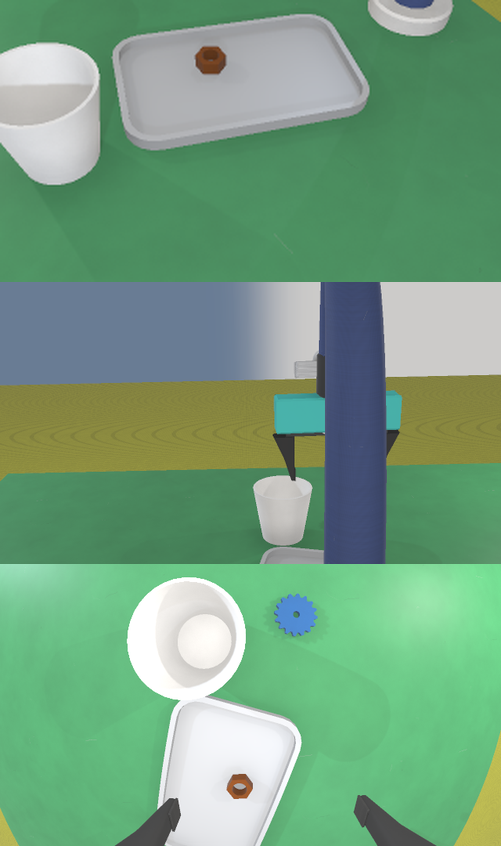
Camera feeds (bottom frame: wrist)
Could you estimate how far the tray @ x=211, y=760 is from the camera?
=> 26.7 cm
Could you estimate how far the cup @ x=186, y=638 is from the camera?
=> 23.5 cm
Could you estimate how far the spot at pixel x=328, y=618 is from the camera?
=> 23.3 cm
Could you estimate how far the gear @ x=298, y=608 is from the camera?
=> 22.4 cm
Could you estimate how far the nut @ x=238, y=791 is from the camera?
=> 27.0 cm
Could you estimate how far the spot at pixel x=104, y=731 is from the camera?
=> 26.4 cm
